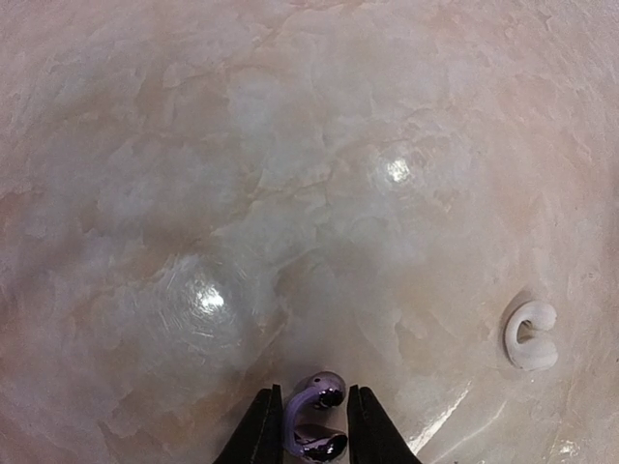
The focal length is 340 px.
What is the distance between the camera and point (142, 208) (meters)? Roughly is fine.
It's 0.11 m away.

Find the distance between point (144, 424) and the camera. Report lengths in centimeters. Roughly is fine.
Close to 9 cm.

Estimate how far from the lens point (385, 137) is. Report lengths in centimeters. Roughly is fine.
Roughly 13 cm from the viewpoint.

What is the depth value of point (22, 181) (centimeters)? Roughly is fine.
I'd estimate 10 cm.

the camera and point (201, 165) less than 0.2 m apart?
Yes

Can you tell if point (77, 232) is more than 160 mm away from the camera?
No

